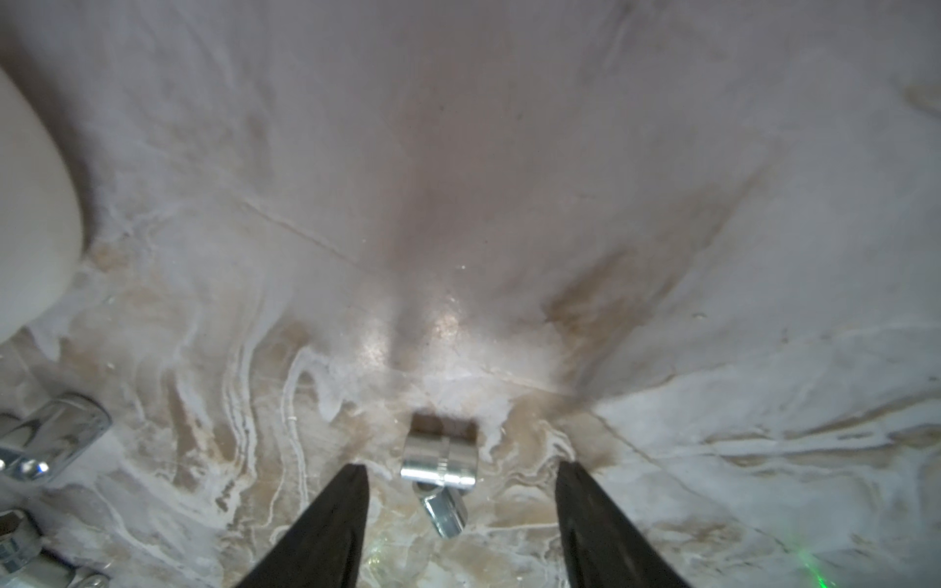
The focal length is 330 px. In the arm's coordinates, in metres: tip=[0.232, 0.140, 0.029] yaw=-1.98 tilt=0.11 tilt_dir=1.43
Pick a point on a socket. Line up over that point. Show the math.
Socket: at (441, 461)
Where the gripper would land: (470, 435)
Gap right in the image: about -0.009 m
Gap up in the image: about -0.005 m
Image right, in the arm's axes = (cos(yaw), sin(yaw)) = (cos(-1.98), sin(-1.98)) = (-0.398, -0.917)
Image up, in the arm's axes = (-sin(yaw), cos(yaw)) = (0.917, -0.398)
Move = gap right * image right + gap up * image up = -0.009 * (-0.398, -0.917) + (-0.005) * (0.917, -0.398) = (-0.001, 0.010) m
Target = tip + move = (0.232, 0.140) + (-0.001, 0.010) = (0.231, 0.150) m
Distance to move = sqrt((-0.001)^2 + 0.010^2) = 0.010 m
Lined up before moving (within 0.02 m)? 0.010 < 0.02, so yes
